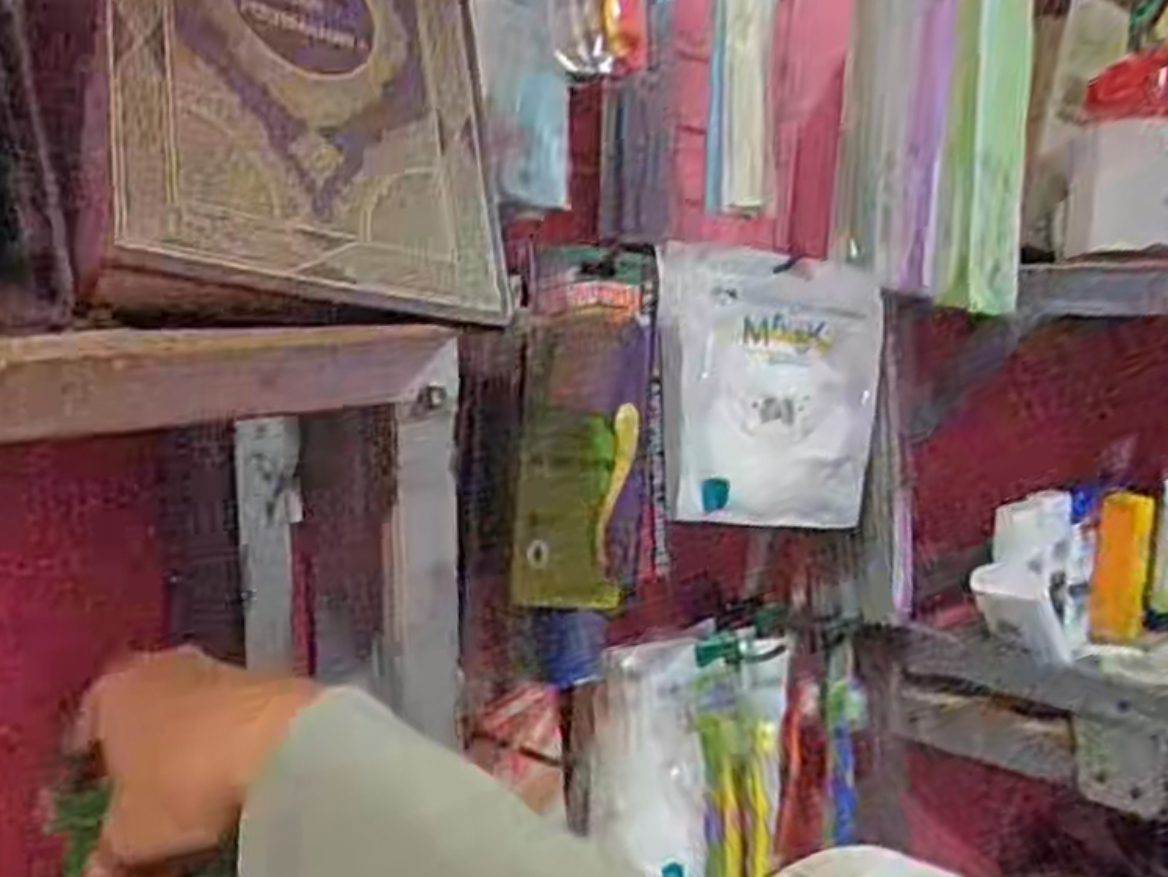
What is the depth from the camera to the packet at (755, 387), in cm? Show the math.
Edges: (767, 251), (767, 526)
Physical size across the view ≈ 18.1 cm
Size in pixels = 526 − 251 = 275 px
Focal length ≈ 1140 px
Depth = focal length × physical size / size in pixels = 1140 × 18.1 / 275 = 75.0 cm
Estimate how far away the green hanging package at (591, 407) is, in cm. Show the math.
Edges: (595, 247), (579, 608)
Physical size across the view ≈ 20.7 cm
Size in pixels = √((595 − 579)² + (608 − 247)²) = 361 px
Depth = focal length × physical size / size in pixels = 1140 × 20.7 / 361 = 65.4 cm
